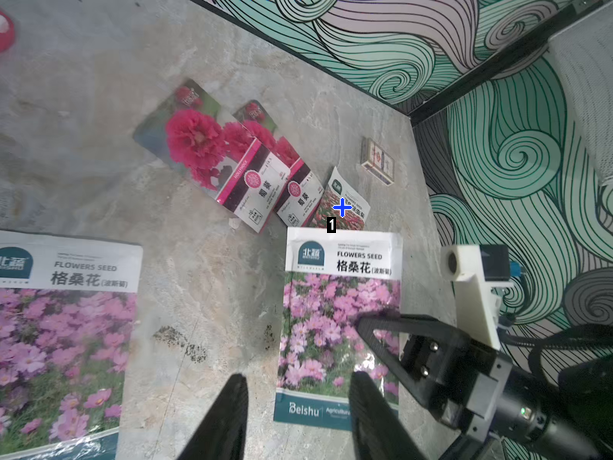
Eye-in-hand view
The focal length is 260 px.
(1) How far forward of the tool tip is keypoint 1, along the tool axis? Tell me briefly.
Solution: Keypoint 1: 0.361 m.
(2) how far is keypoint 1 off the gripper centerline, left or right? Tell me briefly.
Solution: 0.077 m right, approximately.
